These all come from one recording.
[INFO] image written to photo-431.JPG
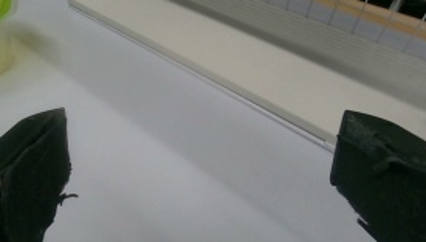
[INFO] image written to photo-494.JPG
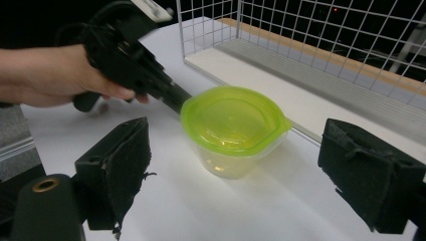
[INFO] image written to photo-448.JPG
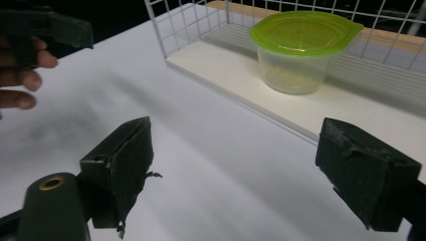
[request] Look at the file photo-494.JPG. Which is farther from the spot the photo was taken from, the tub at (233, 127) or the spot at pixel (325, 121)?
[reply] spot at pixel (325, 121)
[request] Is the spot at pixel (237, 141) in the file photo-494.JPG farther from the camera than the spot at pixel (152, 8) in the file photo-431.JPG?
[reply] No
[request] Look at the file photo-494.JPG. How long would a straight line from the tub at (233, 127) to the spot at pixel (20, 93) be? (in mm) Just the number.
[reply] 234
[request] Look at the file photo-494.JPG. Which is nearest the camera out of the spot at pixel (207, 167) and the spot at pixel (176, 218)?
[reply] spot at pixel (176, 218)
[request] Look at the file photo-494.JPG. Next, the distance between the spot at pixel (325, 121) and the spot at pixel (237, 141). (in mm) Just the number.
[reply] 153
